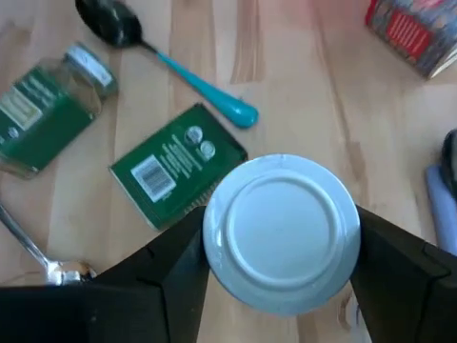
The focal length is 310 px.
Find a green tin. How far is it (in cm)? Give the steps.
Location: (177, 163)
Endpoints: (134, 201), (228, 132)
Size in pixels = √((228 − 134)² + (201 − 132)²) = 117 px
True size ≈ 7.8 cm
Distance = focal length × true size ÷ size in pixels = 310 × 7.8 ÷ 117 = 20.7 cm
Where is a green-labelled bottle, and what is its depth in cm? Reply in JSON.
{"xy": [34, 109], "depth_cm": 21.8}
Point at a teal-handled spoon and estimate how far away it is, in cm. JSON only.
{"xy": [172, 66], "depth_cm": 27.1}
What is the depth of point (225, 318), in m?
0.21
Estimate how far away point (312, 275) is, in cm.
8.3
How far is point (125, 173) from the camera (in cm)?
21.1
